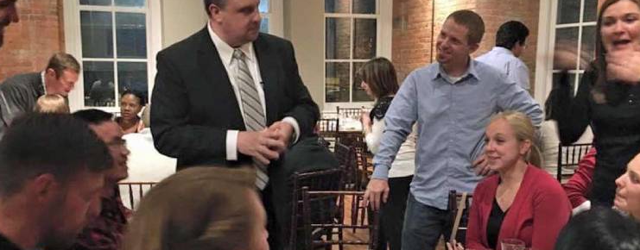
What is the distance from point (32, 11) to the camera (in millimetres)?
5213

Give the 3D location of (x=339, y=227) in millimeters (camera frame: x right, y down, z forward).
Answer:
(87, 449, 2399)

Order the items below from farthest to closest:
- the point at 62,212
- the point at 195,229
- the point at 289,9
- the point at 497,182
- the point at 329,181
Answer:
the point at 289,9, the point at 329,181, the point at 497,182, the point at 62,212, the point at 195,229

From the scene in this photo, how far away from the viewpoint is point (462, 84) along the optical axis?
2185 mm

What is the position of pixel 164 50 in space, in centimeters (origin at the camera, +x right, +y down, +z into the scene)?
(-45, -22, 156)

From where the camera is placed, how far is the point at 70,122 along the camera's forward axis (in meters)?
1.16

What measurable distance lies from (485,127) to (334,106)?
499 cm

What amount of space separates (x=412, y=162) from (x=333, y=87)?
4504mm

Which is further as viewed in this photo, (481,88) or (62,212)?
(481,88)

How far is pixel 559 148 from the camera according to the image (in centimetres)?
360

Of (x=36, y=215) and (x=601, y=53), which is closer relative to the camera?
(x=36, y=215)

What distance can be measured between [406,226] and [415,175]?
22cm

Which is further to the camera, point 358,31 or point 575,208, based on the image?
point 358,31

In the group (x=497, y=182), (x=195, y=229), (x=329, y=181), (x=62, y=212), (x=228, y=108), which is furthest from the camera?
(x=329, y=181)

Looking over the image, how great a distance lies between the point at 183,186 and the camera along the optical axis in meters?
0.96

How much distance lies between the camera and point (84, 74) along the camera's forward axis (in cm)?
594

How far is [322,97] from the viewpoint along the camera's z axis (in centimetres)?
686

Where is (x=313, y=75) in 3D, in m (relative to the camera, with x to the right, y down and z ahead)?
(-0.07, -0.59, 6.48)

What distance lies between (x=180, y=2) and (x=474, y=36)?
4.39 meters

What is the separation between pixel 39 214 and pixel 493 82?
1.73m

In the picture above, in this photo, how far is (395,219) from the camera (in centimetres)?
283

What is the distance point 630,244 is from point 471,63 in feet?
3.91

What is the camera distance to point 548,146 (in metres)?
3.28
